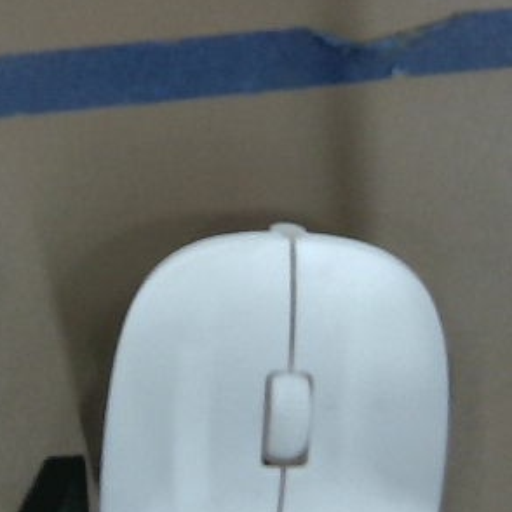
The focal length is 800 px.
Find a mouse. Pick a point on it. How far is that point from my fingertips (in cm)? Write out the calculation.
Where the fingertips would meet: at (303, 483), depth ≈ 16.0 cm
Mouse: at (276, 429), depth ≈ 13.0 cm
Ahead = object depth − fingertip depth = 13.0 − 16.0 = -3.0 cm
Right of the fingertips ≈ -0.6 cm
Down from the fingertips ≈ -2.0 cm
Total distance = √(ahead² + right² + down²) = √((-3.0)² + (-0.6)² + (-2.0)²) = 3.7 cm
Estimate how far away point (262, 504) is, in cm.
13.2
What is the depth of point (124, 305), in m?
0.141
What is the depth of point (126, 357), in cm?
12.6
